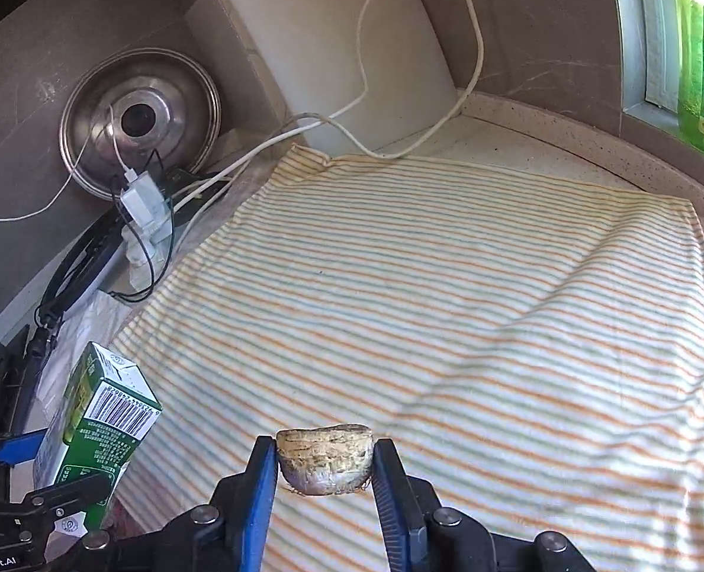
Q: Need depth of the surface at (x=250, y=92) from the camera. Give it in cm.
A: 48.4 centimetres
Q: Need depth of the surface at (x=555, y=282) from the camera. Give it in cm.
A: 25.2 centimetres
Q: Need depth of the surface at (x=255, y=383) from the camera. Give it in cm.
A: 25.2 centimetres
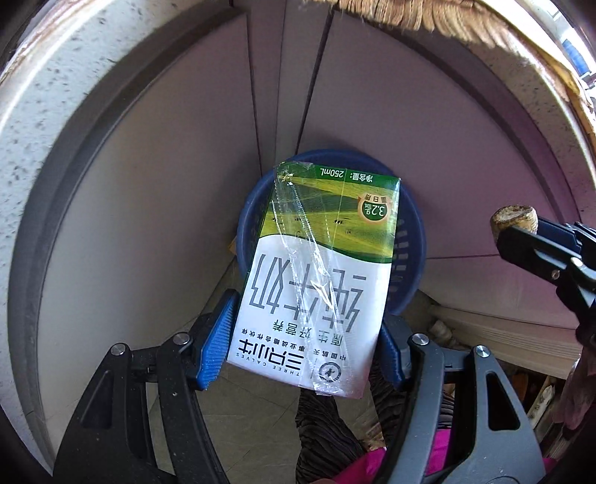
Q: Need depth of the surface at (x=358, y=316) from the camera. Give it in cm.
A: 8.4 centimetres
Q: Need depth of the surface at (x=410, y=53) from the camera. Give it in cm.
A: 12.1 centimetres
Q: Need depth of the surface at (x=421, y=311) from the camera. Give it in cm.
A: 77.4 centimetres
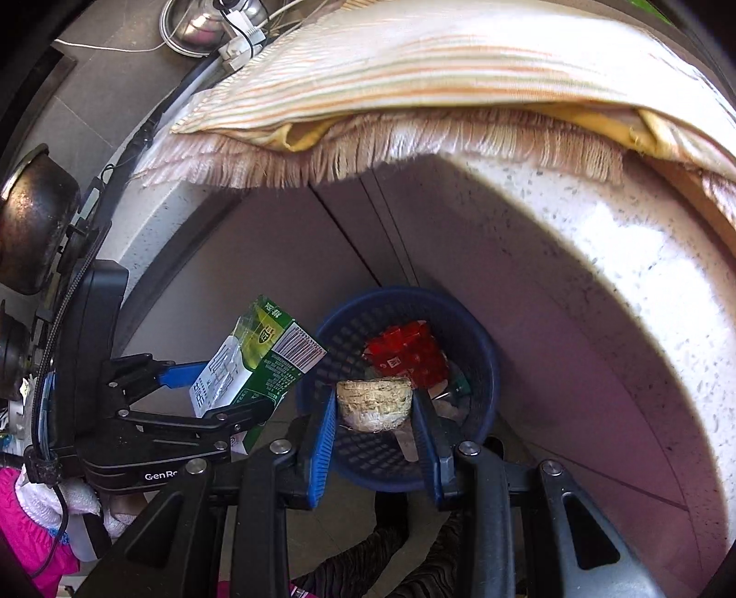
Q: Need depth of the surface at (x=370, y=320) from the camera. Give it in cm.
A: 39.8 centimetres
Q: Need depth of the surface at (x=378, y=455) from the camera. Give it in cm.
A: 37.9 centimetres
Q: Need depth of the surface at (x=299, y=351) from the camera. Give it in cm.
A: 17.9 centimetres
